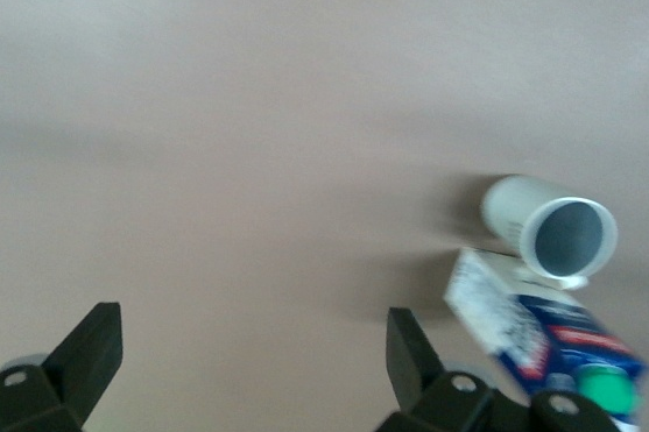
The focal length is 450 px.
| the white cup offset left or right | 304 mm to the right |
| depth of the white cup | 471 mm |
